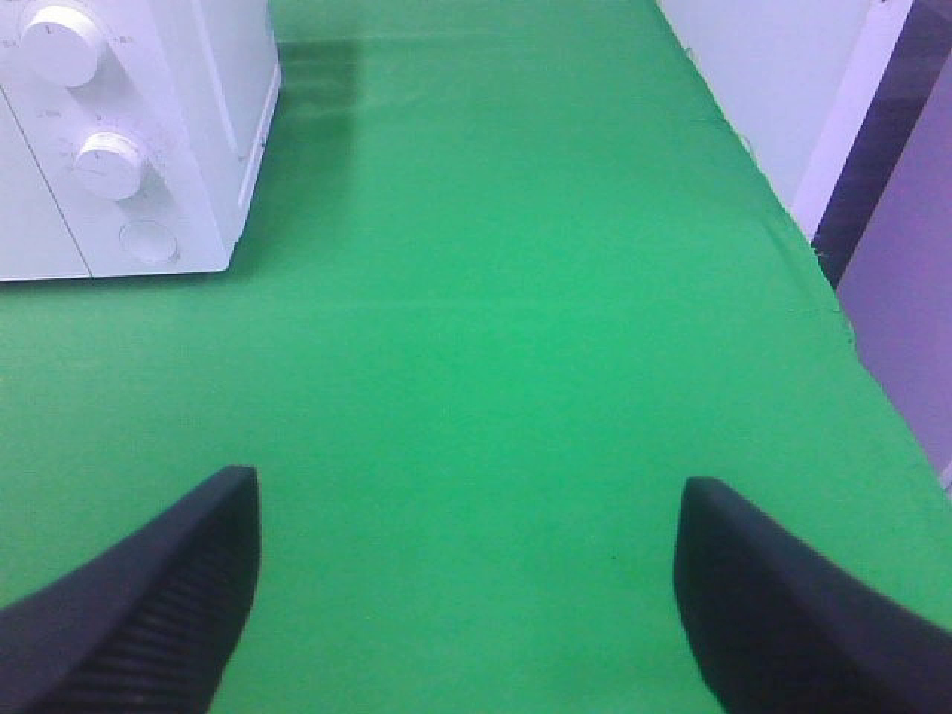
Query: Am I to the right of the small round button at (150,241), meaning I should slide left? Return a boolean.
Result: True
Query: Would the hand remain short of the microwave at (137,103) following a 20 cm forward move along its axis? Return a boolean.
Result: True
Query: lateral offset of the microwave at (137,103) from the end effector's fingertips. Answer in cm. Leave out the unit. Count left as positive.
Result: +18.7
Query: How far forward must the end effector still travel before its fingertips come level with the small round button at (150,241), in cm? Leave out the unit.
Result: 38.9
